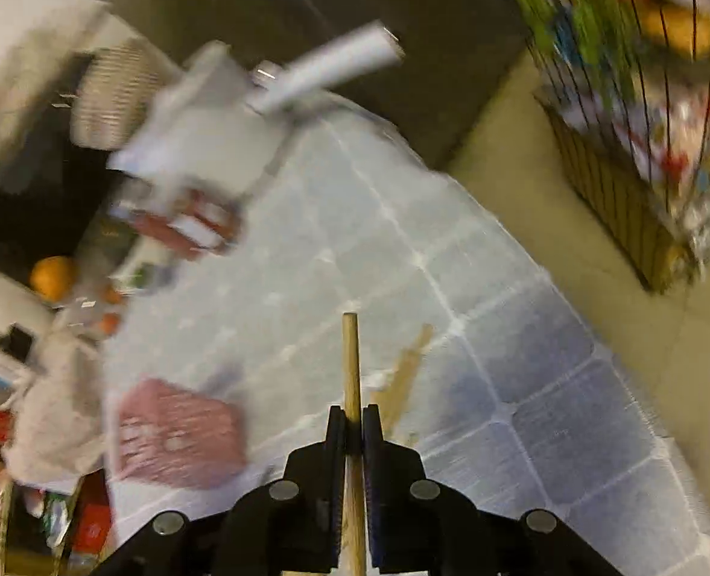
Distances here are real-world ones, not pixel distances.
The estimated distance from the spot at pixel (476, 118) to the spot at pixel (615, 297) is 53.6 centimeters.
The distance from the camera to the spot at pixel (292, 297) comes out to 37.1 centimeters.
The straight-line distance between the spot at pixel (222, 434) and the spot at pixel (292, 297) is 15.1 centimeters.
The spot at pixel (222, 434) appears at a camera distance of 30.6 centimeters.
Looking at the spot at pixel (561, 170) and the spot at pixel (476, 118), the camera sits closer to the spot at pixel (561, 170).
